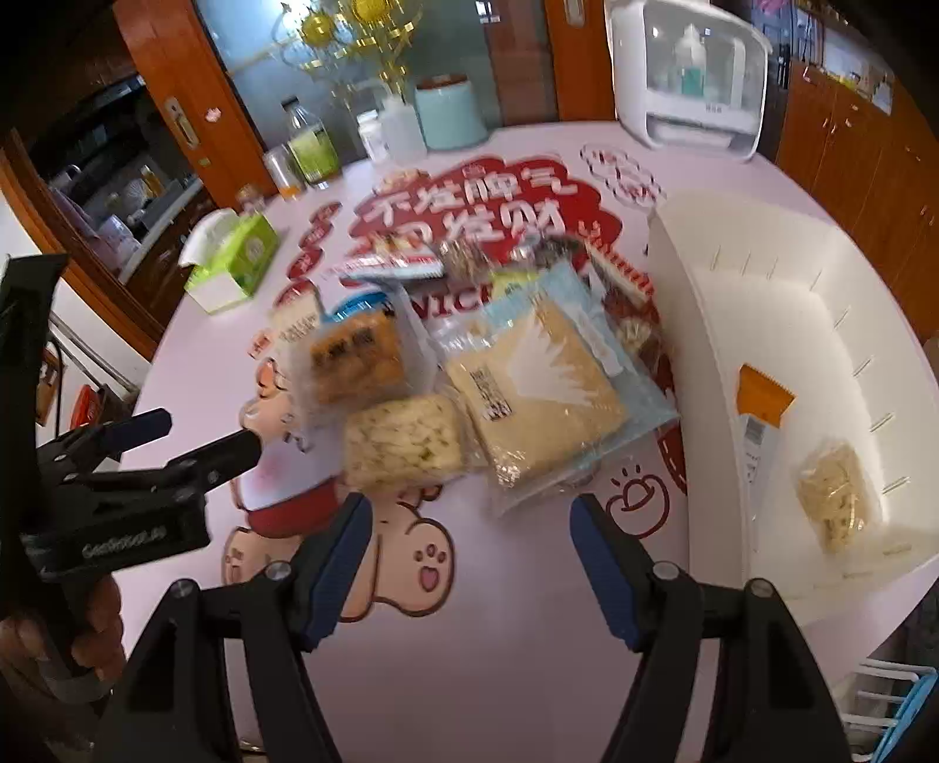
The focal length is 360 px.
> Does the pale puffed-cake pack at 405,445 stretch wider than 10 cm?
No.
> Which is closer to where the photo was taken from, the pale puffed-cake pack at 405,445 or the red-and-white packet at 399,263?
Pretty sure it's the pale puffed-cake pack.
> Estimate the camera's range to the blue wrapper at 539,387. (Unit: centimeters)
Roughly 22.4 cm.
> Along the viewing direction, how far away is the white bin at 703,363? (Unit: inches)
The camera is 6.7 in from the white bin at 703,363.
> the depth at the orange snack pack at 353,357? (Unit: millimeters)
I'd estimate 252 mm.
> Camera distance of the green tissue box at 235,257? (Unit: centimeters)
Around 36.2 cm.
